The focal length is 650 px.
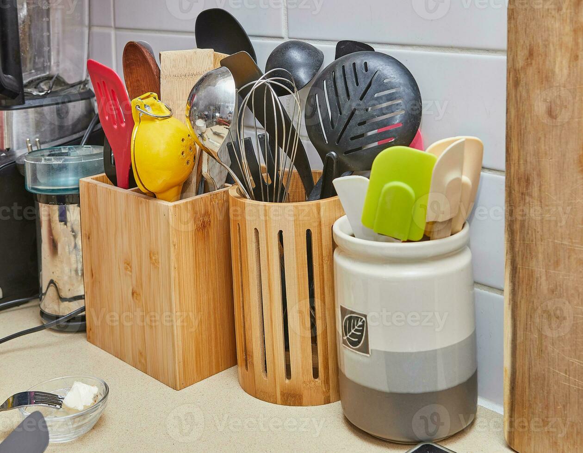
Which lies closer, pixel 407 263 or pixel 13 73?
pixel 407 263

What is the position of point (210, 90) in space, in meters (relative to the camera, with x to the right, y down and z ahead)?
(-0.07, -0.12, 0.58)

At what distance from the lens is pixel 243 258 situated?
23.9 inches

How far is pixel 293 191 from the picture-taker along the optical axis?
0.69 meters

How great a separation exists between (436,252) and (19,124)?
0.58 m

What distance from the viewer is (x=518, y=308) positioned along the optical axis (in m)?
0.51

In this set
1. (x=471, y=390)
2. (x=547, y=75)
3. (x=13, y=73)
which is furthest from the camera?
(x=13, y=73)

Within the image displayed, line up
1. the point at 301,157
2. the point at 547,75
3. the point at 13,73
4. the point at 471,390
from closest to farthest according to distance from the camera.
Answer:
the point at 547,75 → the point at 471,390 → the point at 301,157 → the point at 13,73

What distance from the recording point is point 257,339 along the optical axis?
2.00 feet

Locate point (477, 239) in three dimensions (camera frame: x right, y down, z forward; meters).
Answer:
(0.17, 0.01, 0.59)

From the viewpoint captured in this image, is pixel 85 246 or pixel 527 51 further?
pixel 85 246

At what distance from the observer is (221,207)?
26.1 inches

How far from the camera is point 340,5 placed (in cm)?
67

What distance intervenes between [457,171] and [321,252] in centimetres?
16

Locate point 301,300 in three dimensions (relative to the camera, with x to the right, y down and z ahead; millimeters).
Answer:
(9, 67, 587)

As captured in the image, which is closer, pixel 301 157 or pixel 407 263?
pixel 407 263

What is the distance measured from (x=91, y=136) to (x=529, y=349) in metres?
0.63

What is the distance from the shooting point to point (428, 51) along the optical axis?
0.60 meters

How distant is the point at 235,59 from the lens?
2.02 ft

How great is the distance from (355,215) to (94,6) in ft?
2.18

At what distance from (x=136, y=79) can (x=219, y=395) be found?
1.22 feet

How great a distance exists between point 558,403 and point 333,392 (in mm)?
204

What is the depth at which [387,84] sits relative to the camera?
22.9 inches
